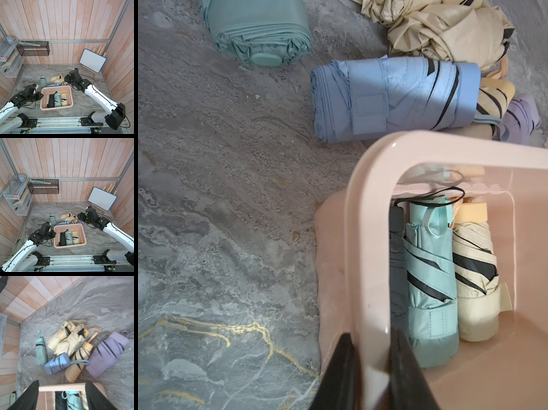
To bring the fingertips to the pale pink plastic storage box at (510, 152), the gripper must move 6.8 cm to the right, 6.1 cm up and 5.0 cm forward.
